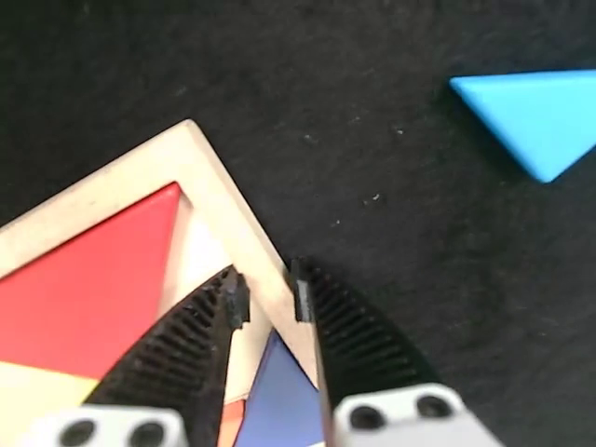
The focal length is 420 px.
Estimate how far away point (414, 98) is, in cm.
10.6
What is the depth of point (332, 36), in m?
0.098
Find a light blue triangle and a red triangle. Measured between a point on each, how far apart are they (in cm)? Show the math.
Light blue triangle: pixel (541, 115), depth ≈ 10.4 cm
Red triangle: pixel (83, 278), depth ≈ 12.3 cm
Offset in the image plane ≈ 12.9 cm
Depth offset = 12.3 − 10.4 = 1.9 cm
Straight-line distance = √(offset in the image plane² + depth offset²) = √(12.9² + 1.9²) = 13.0 cm
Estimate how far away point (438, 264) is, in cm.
12.8
